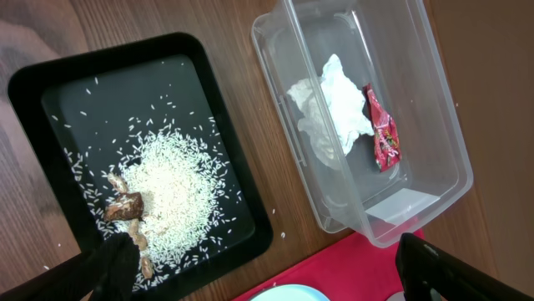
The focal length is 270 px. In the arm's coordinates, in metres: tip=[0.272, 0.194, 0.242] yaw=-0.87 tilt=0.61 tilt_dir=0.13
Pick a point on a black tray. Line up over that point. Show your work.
Black tray: pixel (136, 68)
Where the gripper would land: (193, 186)
Gap right in the image: about -0.069 m
Gap up in the image: about 0.139 m
Image right, in the arm's axes = (cos(yaw), sin(yaw)) = (cos(-0.87), sin(-0.87)) = (0.645, -0.764)
Image up, in the arm's axes = (-sin(yaw), cos(yaw)) = (0.764, 0.645)
Move = gap right * image right + gap up * image up = -0.069 * (0.645, -0.764) + 0.139 * (0.764, 0.645) = (0.062, 0.142) m
Target = tip + move = (0.272, 0.194) + (0.062, 0.142) = (0.334, 0.336) m
Length of the move = sqrt(0.062^2 + 0.142^2) = 0.155 m
Lined up before moving (within 0.02 m)? 0.155 >= 0.02, so no
